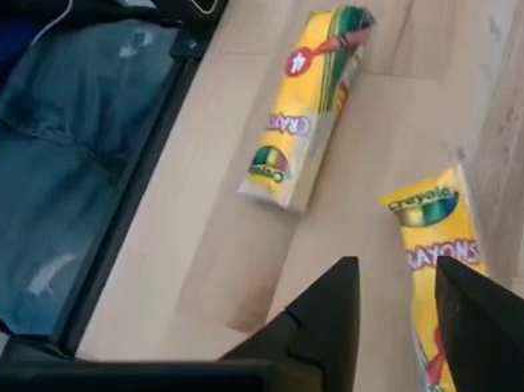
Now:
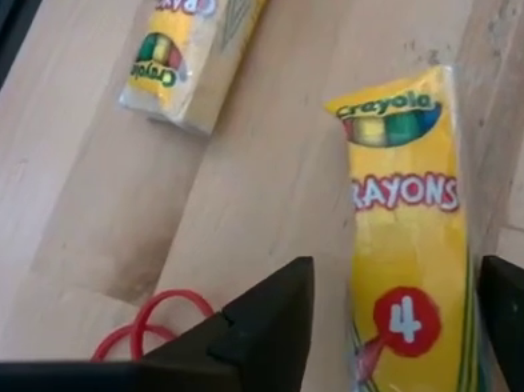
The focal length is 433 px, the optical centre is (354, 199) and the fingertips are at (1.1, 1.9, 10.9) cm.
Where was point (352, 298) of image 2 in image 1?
[416, 327]
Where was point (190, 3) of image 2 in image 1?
[292, 126]
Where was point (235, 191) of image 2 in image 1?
[321, 253]
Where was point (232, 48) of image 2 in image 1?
[318, 153]
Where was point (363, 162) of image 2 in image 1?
[412, 237]
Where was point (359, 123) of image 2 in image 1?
[405, 212]
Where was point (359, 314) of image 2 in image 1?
[423, 338]
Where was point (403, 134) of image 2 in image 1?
[435, 216]
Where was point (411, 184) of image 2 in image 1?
[446, 249]
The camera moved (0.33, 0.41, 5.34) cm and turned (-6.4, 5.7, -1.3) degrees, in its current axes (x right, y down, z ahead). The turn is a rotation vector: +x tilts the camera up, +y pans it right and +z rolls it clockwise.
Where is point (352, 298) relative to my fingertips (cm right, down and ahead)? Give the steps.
Match in image 1: (416, 327)
Lens distortion: small
Without the rotation = (416, 327) rotated by (6.4, -5.7, 1.3) degrees = (369, 276)
Disparity in y = 276 − 298 = -22 px
Pixels from centre = 276 − 199 = 77 px
Depth = (focal length × move down − pixels from centre × move ahead) / disparity = (433 × 0.41 − 77 × 5.34) / (-22) = (177.53 − 411.18) / (-22) = -233.65 / (-22) = 10.6 cm
Right of the camera = (x − centre x) × depth / focal length = (352 − 354) × 10.6 / 433 = 0.0 cm
Down from the camera = (y − centre y) × depth / focal length = (298 − 199) × 10.6 / 433 = 2.4 cm
From the fingertips = (right, down, depth) − fingertips = (0.0, 2.4, 10.6) − (1.1, 1.9, 10.9) = (-1.1, 0.5, -0.3) cm
Between the fingers? yes
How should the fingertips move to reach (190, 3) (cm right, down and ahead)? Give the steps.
Match in image 1: (292, 126)
Lens distortion: small
Without the rotation = (292, 126) rotated by (6.4, -5.7, 1.3) degrees = (247, 71)
Disparity in y = 71 − 3 = 68 px
Pixels from centre = 71 − 199 = -128 px
Depth = (focal length × move down − pixels from centre × move ahead) / disparity = (433 × 0.41 − (-128) × 5.34) / 68 = (177.53 − (-683.52)) / 68 = 861.05 / 68 = 12.7 cm
Right of the camera = (x − centre x) × depth / focal length = (190 − 354) × 12.7 / 433 = -4.8 cm
Down from the camera = (y − centre y) × depth / focal length = (3 − 199) × 12.7 / 433 = -5.7 cm
From the fingertips = (right, down, depth) − fingertips = (-4.8, -5.7, 12.7) − (1.1, 1.9, 10.9) = (-5.9, -7.6, 1.8) cm
Between the fingers? no
